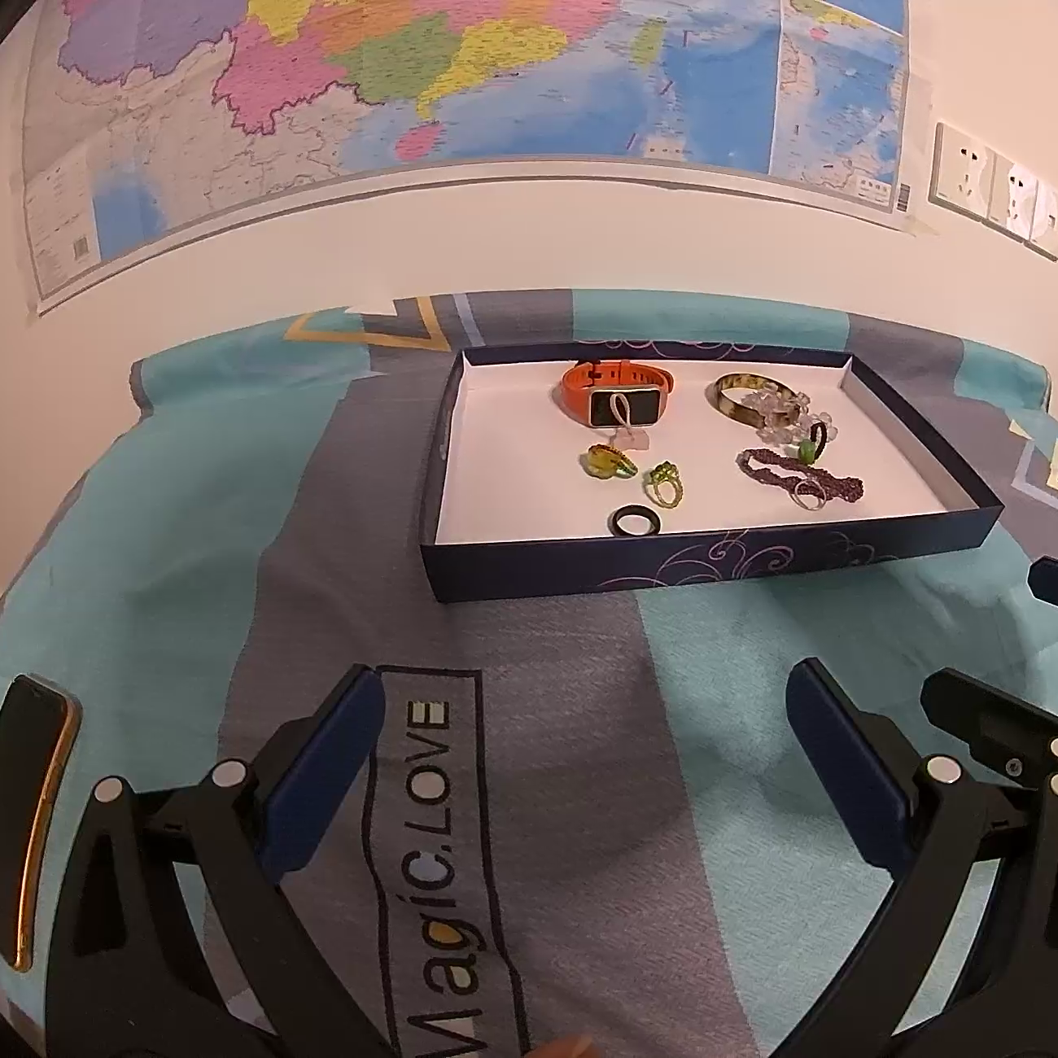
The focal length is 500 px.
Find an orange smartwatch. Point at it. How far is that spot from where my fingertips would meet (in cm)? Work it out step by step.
Where the fingertips would meet: pixel (582, 655), depth ≈ 13.1 cm
Orange smartwatch: pixel (609, 395), depth ≈ 27.5 cm
Forward = object depth - fingertip depth = 27.5 - 13.1 = 14.4 cm
Right of the fingertips ≈ 1.5 cm
Down from the fingertips ≈ -10.8 cm
Total distance = √(forward² + right² + down²) = √(14.4² + 1.5² + (-10.8)²) = 18.1 cm
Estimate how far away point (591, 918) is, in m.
0.110
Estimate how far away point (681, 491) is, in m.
0.247
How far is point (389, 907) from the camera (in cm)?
10.6
